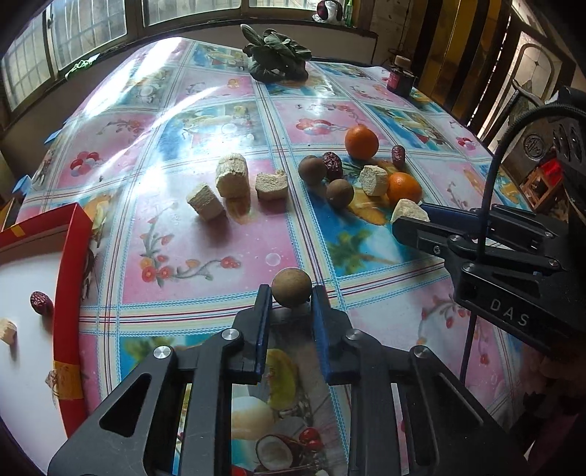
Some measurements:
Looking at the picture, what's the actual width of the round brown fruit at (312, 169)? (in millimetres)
23 mm.
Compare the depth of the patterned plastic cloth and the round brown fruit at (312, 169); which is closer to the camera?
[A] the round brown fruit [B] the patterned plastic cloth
[B] the patterned plastic cloth
